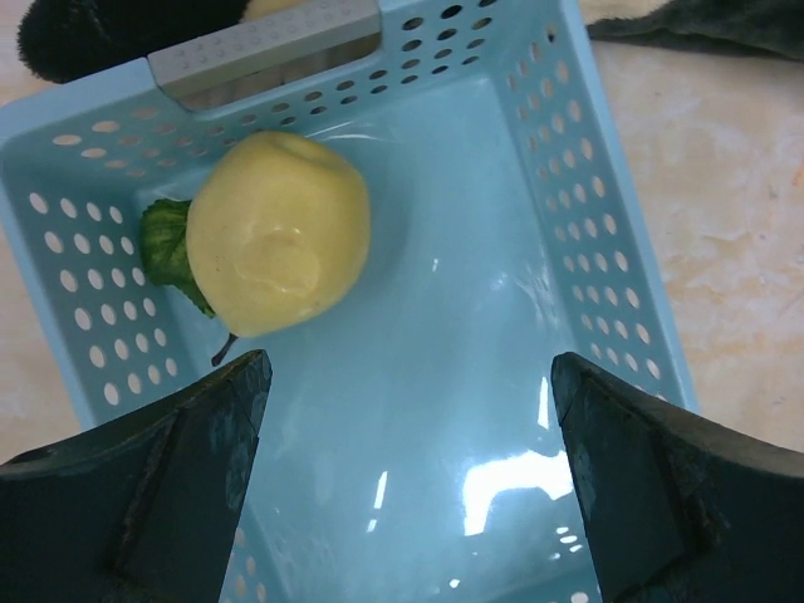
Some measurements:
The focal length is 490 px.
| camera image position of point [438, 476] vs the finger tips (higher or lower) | Lower. |
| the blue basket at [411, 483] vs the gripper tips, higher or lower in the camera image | Lower. |
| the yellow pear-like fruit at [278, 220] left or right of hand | Left. |
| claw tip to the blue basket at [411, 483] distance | 13.2 centimeters. |
